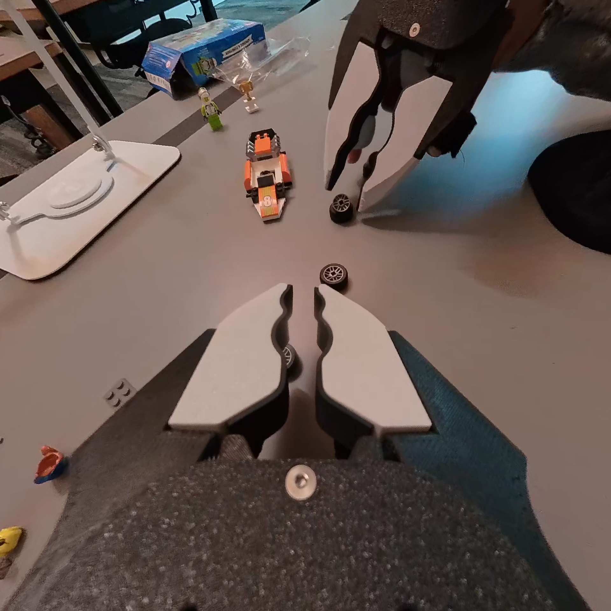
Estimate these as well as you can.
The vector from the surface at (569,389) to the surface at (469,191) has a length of 170 mm.
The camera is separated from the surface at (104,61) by 1821 mm.
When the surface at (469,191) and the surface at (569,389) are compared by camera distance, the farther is the surface at (469,191).
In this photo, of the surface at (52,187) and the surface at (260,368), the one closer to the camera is the surface at (260,368).
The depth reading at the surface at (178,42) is 428 mm.
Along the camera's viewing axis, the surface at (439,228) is 210 mm out.
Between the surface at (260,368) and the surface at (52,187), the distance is 431 mm.
